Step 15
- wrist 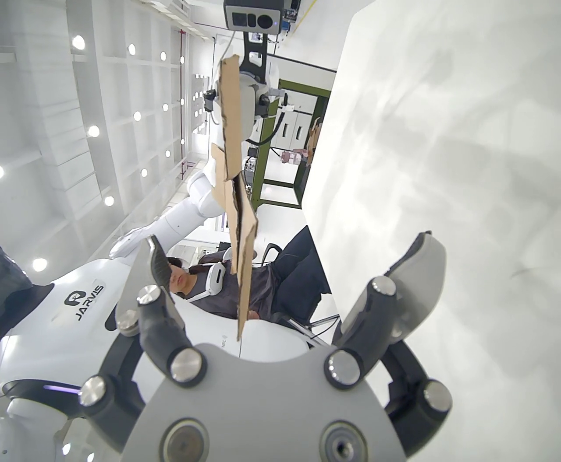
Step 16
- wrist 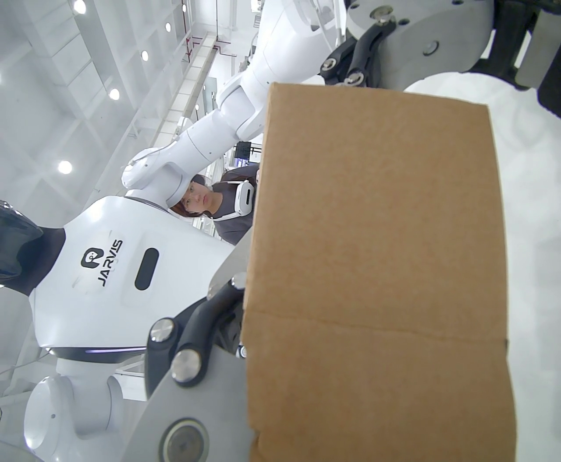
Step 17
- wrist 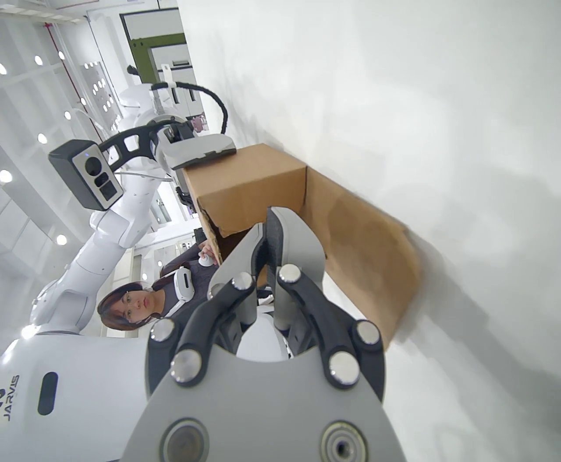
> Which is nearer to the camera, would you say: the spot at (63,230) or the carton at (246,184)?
The carton at (246,184)
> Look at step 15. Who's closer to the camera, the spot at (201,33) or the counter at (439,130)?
The counter at (439,130)
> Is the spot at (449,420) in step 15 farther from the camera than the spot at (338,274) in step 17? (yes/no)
Yes
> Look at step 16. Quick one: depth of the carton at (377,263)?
Approximately 55 millimeters
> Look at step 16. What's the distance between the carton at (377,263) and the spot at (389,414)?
Approximately 35 millimeters
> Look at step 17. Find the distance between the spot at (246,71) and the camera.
Approximately 195 millimeters
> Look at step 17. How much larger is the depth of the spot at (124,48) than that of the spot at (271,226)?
Approximately 5111 millimeters
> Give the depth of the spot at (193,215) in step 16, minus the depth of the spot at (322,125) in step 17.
873 millimeters
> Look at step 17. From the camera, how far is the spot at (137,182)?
Approximately 370 millimeters
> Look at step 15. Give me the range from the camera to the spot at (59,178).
Approximately 3768 millimeters
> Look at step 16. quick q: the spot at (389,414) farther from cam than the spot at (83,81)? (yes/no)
No
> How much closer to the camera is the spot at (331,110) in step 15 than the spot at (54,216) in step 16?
2902 millimeters
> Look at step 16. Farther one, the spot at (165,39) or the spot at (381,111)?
The spot at (165,39)
